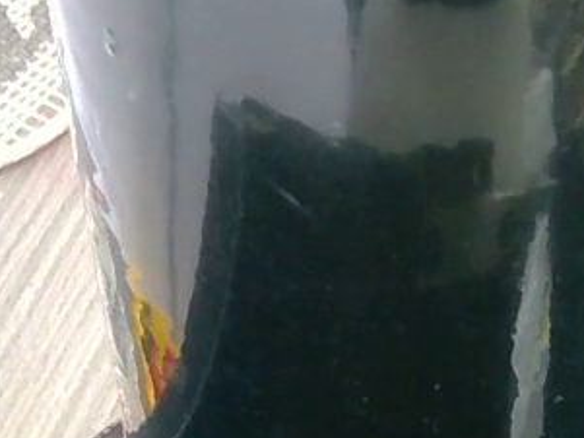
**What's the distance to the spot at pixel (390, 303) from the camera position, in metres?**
Roughly 0.061 metres.

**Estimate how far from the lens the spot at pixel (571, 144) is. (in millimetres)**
Looks like 55 millimetres.

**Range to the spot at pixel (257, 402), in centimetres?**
It's about 6.8 centimetres away.

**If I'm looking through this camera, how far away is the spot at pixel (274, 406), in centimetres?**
About 6.7 centimetres from the camera.

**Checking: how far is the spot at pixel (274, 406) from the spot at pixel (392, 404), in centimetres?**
About 1.1 centimetres apart.

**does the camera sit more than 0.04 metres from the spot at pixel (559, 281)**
yes

